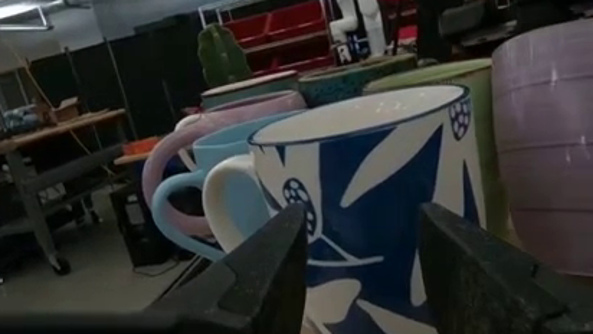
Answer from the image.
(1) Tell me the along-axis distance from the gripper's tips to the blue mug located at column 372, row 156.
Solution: 0.034 m.
